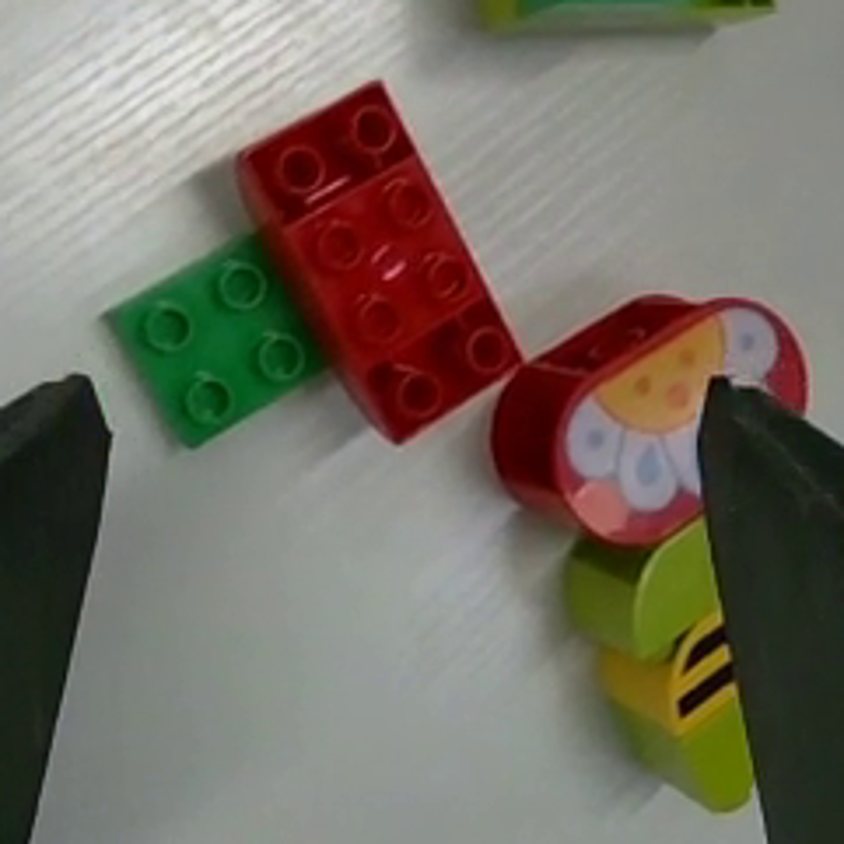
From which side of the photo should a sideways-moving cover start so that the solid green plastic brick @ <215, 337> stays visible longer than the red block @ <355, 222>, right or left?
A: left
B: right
B
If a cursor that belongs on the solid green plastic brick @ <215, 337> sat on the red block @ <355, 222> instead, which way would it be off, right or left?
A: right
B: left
A
